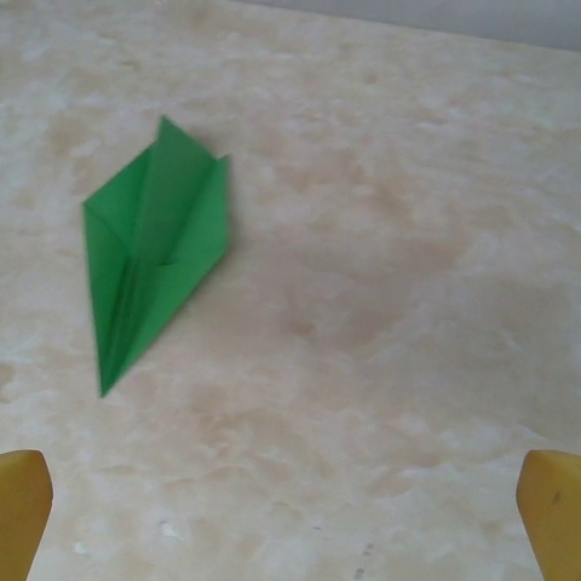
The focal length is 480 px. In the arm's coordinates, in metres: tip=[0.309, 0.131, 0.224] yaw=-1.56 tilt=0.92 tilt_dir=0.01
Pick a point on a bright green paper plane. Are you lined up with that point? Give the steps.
Bright green paper plane: pixel (155, 223)
Spot straight below the gripper: (286, 518)
Offset right in the image ≈ -0.091 m
Offset up in the image ≈ 0.189 m
Image right, in the arm's axes = (cos(yaw), sin(yaw)) = (cos(-1.56), sin(-1.56)) = (0.011, -1.000)
Image up, in the arm's axes = (-sin(yaw), cos(yaw)) = (1.000, 0.011)
Move = offset right × image right + offset up × image up = -0.091 × (0.011, -1.000) + 0.189 × (1.000, 0.011) = (0.188, 0.093) m
Goal = tip + move = (0.309, 0.131) + (0.188, 0.093) = (0.497, 0.224) m
Length of the move = √(0.188² + 0.093²) = 0.210 m
Lined up (within 0.02 m)? 0.210 ≥ 0.02, so no
